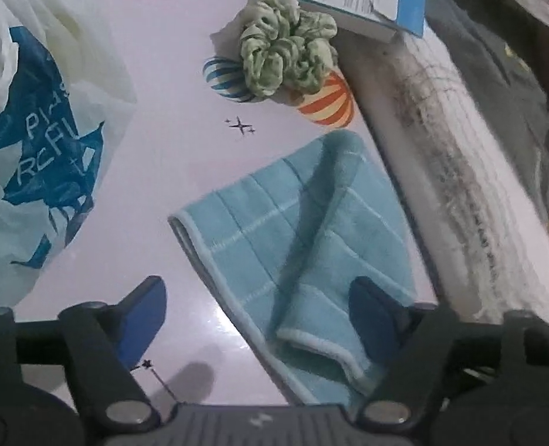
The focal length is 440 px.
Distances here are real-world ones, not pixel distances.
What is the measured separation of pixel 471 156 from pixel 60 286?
0.974 ft

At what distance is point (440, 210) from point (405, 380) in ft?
0.888

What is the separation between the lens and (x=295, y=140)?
0.293 meters

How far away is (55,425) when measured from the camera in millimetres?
56

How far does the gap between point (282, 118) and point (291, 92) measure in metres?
0.028

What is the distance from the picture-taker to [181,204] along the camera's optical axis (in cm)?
23.5

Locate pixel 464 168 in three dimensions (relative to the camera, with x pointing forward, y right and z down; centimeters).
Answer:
(31.8, 14.6, -4.0)

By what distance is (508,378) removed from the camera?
0.220 feet

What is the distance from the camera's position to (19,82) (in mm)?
130

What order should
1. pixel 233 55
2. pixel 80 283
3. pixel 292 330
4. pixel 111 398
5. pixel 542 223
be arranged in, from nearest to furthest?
pixel 111 398, pixel 80 283, pixel 292 330, pixel 233 55, pixel 542 223

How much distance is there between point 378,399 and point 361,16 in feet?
1.080

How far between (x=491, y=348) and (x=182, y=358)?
152 mm

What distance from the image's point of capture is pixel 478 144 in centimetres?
32.8

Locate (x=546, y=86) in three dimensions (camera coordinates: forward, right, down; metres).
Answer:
(0.556, 0.414, -0.196)

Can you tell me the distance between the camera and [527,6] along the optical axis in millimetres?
513

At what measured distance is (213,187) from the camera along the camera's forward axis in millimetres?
250

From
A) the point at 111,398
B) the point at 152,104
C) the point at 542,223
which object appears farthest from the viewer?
the point at 542,223

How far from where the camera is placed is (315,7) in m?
0.328

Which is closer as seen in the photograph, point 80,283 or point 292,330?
point 80,283

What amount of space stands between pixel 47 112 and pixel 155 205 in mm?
90

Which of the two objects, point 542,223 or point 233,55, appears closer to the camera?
point 233,55

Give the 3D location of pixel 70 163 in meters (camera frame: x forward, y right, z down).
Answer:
(0.162, -0.081, -0.023)

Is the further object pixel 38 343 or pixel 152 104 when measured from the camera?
pixel 152 104
